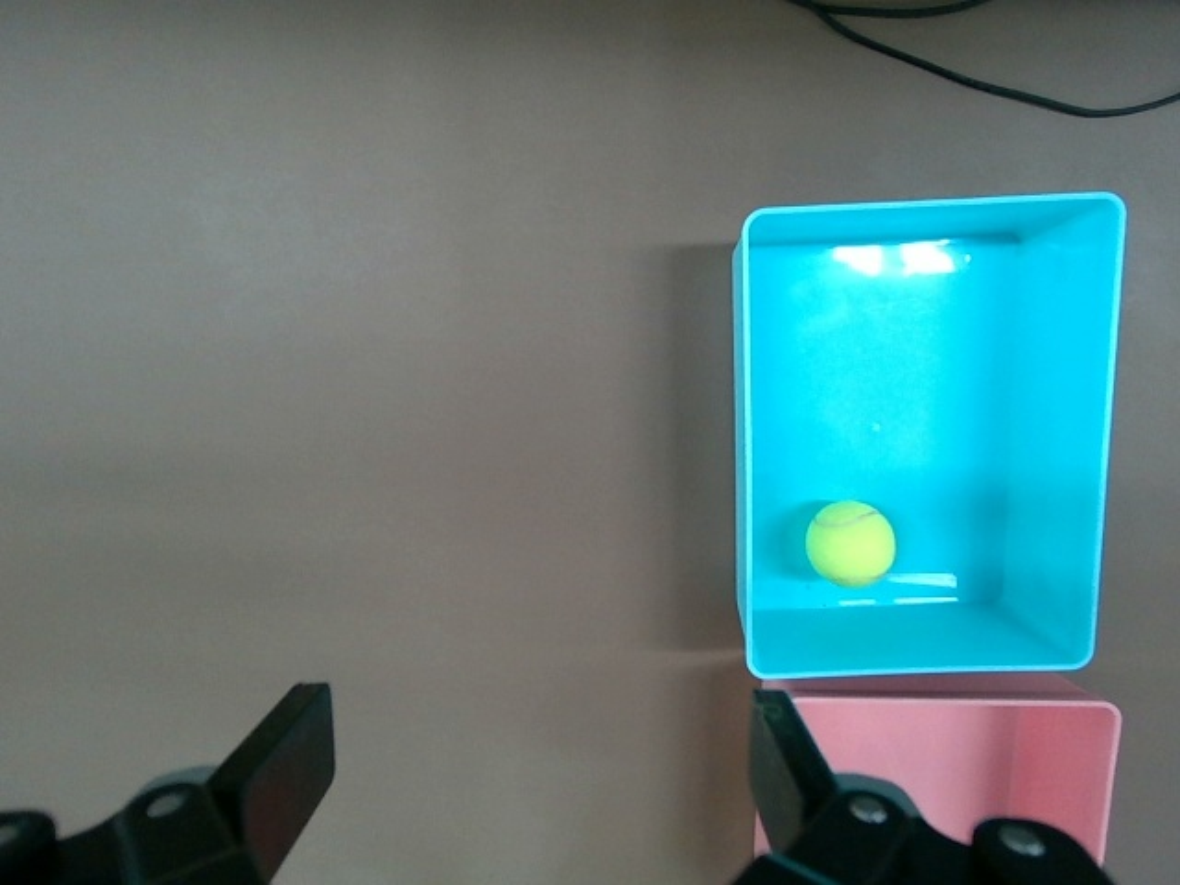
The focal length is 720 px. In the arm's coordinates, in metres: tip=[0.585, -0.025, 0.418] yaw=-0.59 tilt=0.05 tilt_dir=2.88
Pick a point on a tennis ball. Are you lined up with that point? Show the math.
Tennis ball: at (850, 535)
Spot straight below the gripper: (598, 452)
Offset right in the picture ~ 0.188 m
Offset up in the picture ~ -0.057 m
Picture right, in the arm's axes = (cos(yaw), sin(yaw)) = (cos(-0.59), sin(-0.59)) = (0.831, -0.556)
Picture up, in the arm's axes = (-sin(yaw), cos(yaw)) = (0.556, 0.831)
Move = offset right * picture right + offset up * picture up = 0.188 * (0.831, -0.556) + (-0.057) * (0.556, 0.831) = (0.125, -0.152) m
Target = tip + move = (0.585, -0.025) + (0.125, -0.152) = (0.710, -0.177) m
Length of the move = sqrt(0.125**2 + (-0.152)**2) = 0.197 m
Lined up (within 0.02 m)? 0.197 >= 0.02, so no
